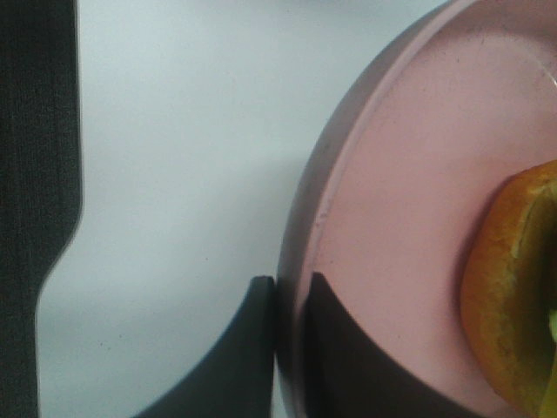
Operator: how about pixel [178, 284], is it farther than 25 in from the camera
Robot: No
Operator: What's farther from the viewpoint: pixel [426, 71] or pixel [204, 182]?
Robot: Pixel [204, 182]
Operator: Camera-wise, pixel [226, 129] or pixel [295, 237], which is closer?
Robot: Pixel [295, 237]
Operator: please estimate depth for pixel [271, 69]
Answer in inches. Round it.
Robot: 12 in
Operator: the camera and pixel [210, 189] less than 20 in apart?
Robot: Yes
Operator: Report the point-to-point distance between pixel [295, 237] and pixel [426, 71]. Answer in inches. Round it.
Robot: 3 in
